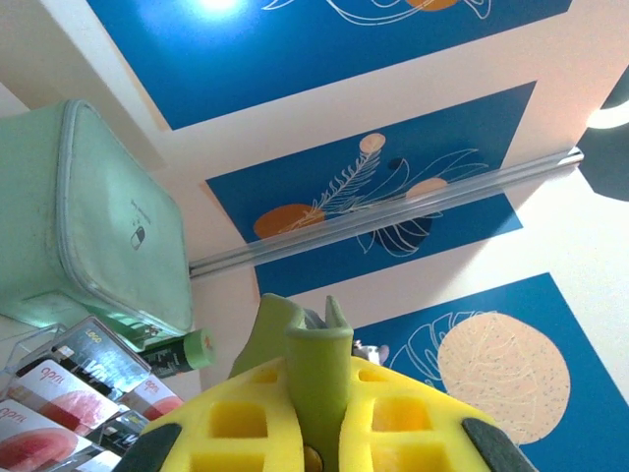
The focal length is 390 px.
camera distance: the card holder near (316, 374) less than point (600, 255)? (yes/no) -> Yes
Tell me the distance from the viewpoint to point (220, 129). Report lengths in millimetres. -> 597
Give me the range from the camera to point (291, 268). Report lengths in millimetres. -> 907
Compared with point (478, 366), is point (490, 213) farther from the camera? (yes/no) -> Yes
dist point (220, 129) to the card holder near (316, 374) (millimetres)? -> 581
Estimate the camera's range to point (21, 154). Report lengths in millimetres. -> 363
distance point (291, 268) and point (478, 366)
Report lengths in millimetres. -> 443
